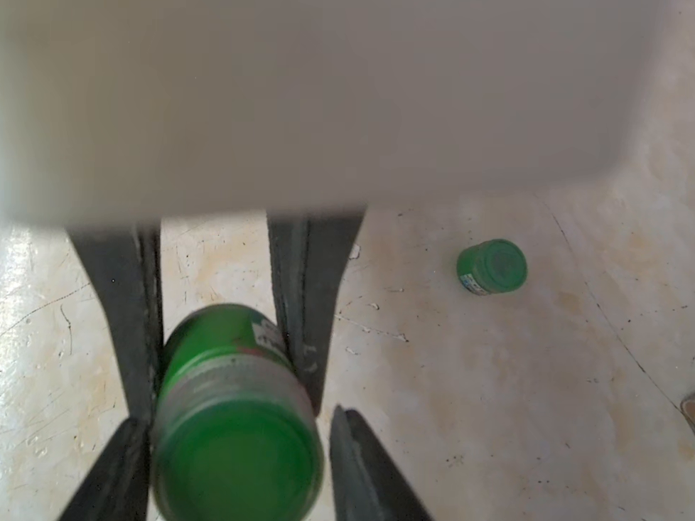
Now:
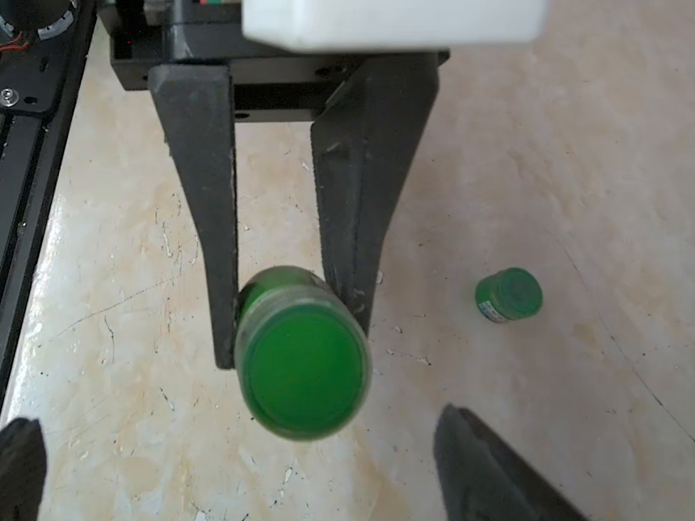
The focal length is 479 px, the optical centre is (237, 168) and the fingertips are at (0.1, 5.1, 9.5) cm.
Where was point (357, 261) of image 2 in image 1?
[307, 312]
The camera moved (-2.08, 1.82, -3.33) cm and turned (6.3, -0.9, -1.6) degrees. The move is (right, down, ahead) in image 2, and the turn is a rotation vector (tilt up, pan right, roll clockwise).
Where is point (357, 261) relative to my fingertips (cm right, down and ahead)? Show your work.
In image 1: (307, 312)
Lens distortion: small
Without the rotation = (307, 312) rotated by (-6.3, 0.9, 1.6) degrees = (313, 374)
Disparity in y = 374 − 261 = 113 px
Pixels from centre = 374 − 168 = 206 px
Depth = (focal length × move down − pixels from centre × move ahead) / disparity = (479 × 1.82 − 206 × (-3.33)) / 113 = (871.78 − (-685.98)) / 113 = 1557.76 / 113 = 13.8 cm
Right of the camera ≈ 3.5 cm
Down from the camera ≈ 2.5 cm
From the fingertips = (right, down, depth) − fingertips = (3.5, 2.5, 13.8) − (0.1, 5.1, 9.5) = (3.4, -2.6, 4.3) cm
If I closed now, would that point be between the fingertips? no
